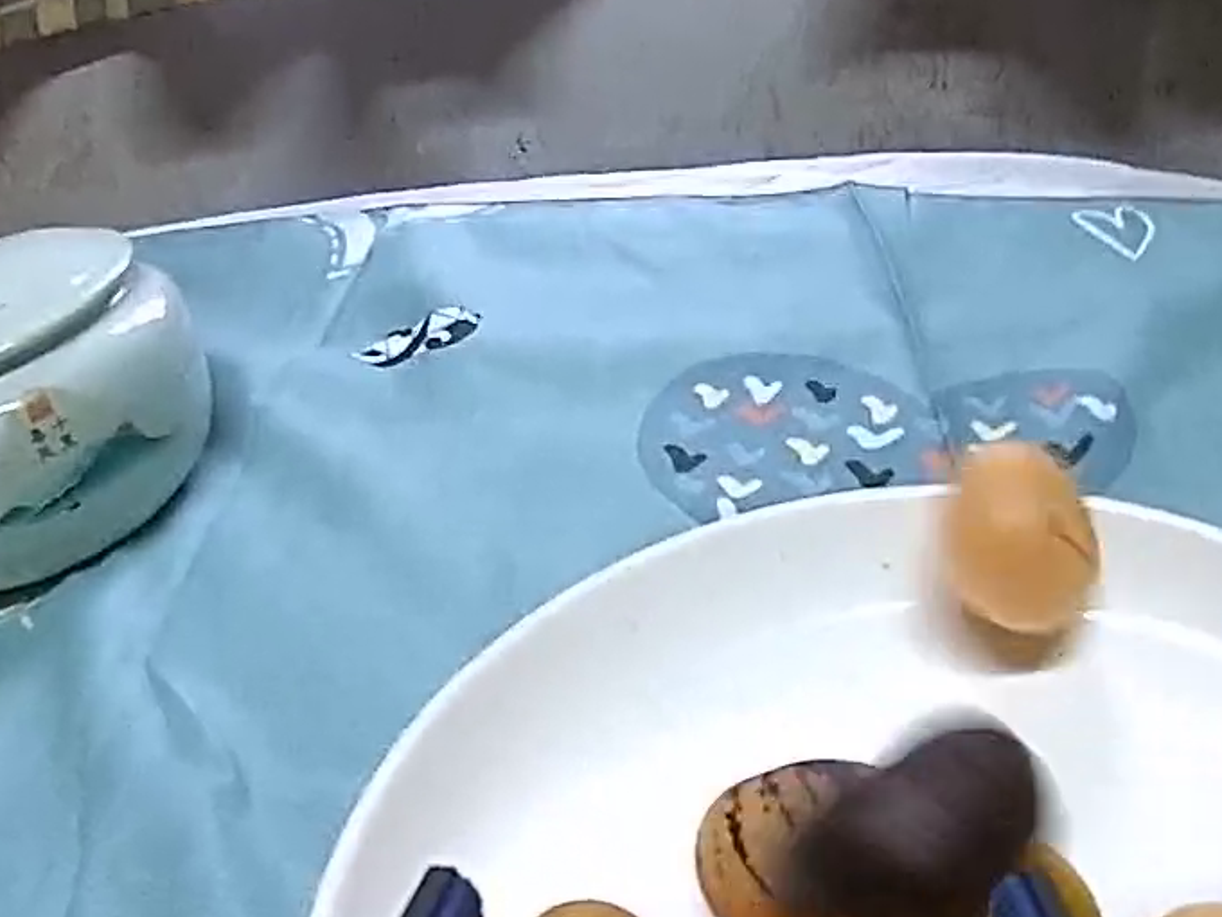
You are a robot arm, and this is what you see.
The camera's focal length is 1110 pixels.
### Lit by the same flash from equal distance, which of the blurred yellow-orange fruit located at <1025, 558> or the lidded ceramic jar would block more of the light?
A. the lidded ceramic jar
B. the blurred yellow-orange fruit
A. the lidded ceramic jar

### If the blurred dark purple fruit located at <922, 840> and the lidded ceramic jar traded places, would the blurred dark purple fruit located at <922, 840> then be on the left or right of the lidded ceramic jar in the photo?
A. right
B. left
B. left

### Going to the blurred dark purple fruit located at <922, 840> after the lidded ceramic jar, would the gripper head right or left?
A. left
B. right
B. right

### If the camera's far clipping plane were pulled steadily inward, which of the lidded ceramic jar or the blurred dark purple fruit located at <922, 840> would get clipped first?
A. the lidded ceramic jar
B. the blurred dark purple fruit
A. the lidded ceramic jar

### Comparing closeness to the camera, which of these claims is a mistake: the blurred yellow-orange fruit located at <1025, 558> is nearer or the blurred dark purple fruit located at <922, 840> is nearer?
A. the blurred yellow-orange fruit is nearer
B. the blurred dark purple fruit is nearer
A. the blurred yellow-orange fruit is nearer

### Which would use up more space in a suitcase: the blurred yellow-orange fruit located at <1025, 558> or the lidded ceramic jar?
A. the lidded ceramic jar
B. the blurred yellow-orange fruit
A. the lidded ceramic jar

